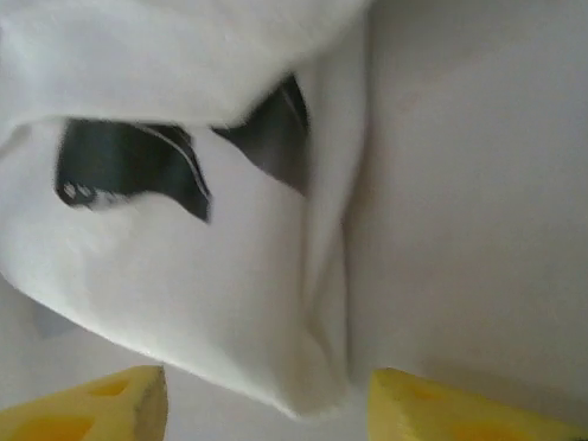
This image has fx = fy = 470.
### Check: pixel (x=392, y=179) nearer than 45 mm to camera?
No

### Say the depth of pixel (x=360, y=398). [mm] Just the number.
109

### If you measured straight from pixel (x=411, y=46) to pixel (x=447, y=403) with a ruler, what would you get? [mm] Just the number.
62

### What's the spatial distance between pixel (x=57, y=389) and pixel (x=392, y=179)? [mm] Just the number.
242

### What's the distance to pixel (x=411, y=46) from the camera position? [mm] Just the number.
87

